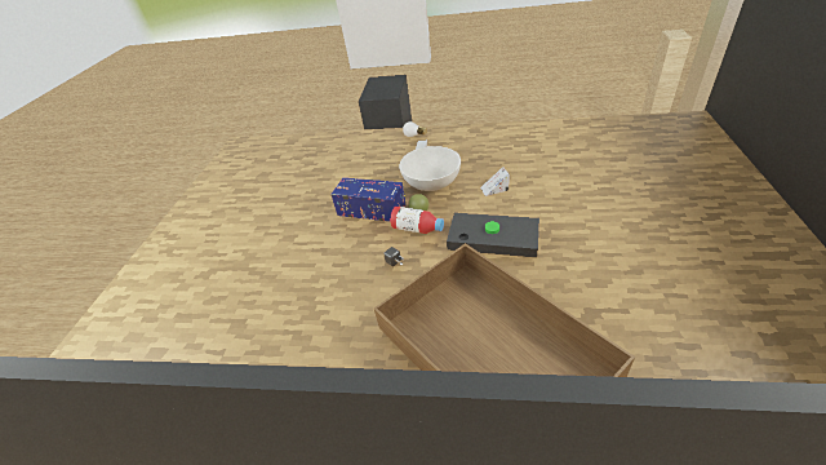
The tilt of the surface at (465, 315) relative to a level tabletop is 0 deg.
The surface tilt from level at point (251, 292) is 0 deg.
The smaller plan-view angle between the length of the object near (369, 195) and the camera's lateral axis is 17 deg.
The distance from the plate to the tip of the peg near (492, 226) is 9 mm.
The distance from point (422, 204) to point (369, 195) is 137 mm.
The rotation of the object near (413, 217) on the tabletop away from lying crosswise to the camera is 22 deg.
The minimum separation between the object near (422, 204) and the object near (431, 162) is 31 mm.
